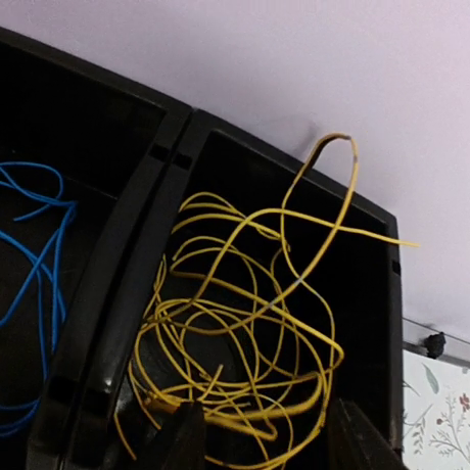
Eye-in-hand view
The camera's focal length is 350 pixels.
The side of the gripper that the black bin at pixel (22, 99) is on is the left.
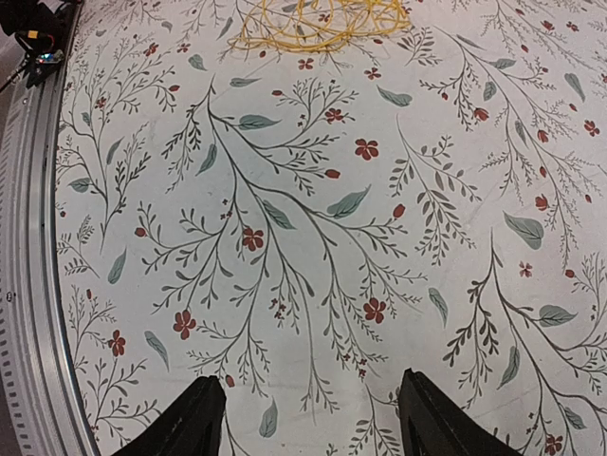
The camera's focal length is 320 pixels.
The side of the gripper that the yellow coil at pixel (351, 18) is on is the right.
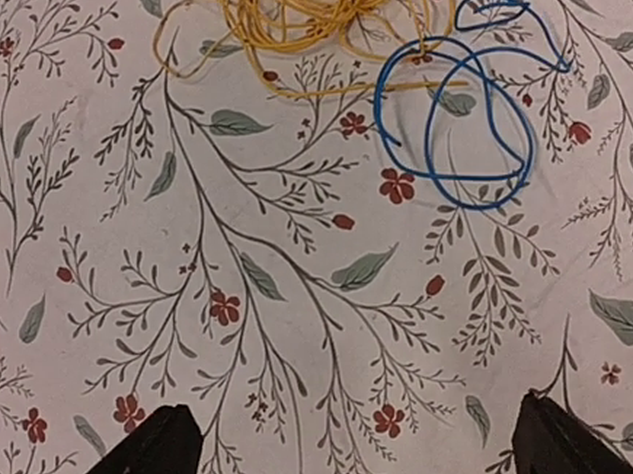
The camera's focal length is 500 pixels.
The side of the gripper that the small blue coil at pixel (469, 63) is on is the right.
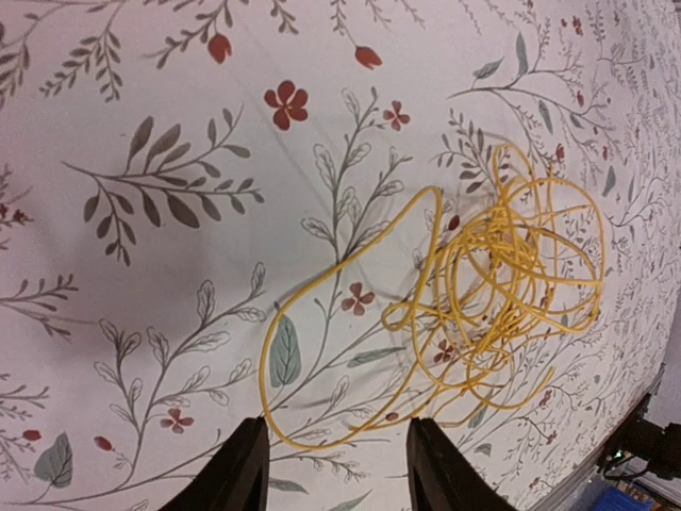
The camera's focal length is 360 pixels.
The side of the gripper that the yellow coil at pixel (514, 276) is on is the right.
